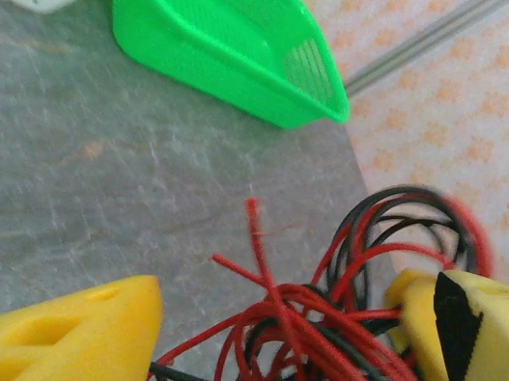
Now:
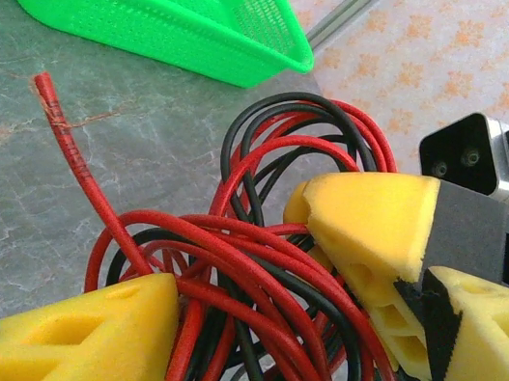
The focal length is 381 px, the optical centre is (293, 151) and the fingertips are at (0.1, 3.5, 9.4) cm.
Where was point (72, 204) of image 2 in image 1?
[138, 217]
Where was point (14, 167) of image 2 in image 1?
[99, 179]
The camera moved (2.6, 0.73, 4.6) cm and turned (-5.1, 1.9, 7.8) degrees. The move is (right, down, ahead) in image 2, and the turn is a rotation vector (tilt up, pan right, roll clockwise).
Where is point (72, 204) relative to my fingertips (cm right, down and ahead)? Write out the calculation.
Match in image 1: (138, 217)
Lens distortion: small
Corrected for the turn = (138, 217) rotated by (5.1, -1.9, -7.8) degrees = (134, 204)
Parallax in x = 134 - 72 = 62 px
Pixels from centre = 134 - 293 = -159 px
Depth = (focal length × move right - pixels from centre × move ahead) / parallax = (381 × 2.6 - (-159) × 4.6) / 62 = (990.6 - (-731.4)) / 62 = 1722 / 62 = 27.8 cm
Right of the camera = (x - centre x) × depth / focal length = (72 - 293) × 27.8 / 381 = -16.1 cm
Down from the camera = (y - centre y) × depth / focal length = (204 - 151) × 27.8 / 381 = 3.9 cm
From the fingertips = (right, down, depth) - fingertips = (-16.1, 3.9, 27.8) - (0.1, 3.5, 9.4) = (-16.2, 0.4, 18.4) cm
Is that point where the fingertips would close? no
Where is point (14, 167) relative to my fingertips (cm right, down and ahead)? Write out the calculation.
Match in image 1: (99, 179)
Lens distortion: small
Corrected for the turn = (99, 179) rotated by (5.1, -1.9, -7.8) degrees = (87, 173)
Parallax in x = 87 - 14 = 73 px
Pixels from centre = 87 - 293 = -206 px
Depth = (focal length × move right - pixels from centre × move ahead) / parallax = (381 × 2.6 - (-206) × 4.6) / 73 = (990.6 - (-947.6)) / 73 = 1938.2 / 73 = 26.6 cm
Right of the camera ≈ -19.7 cm
Down from the camera ≈ 1.1 cm
From the fingertips = (right, down, depth) - fingertips = (-19.7, 1.1, 26.6) - (0.1, 3.5, 9.4) = (-19.8, -2.4, 17.2) cm
Is that point where the fingertips would close? no
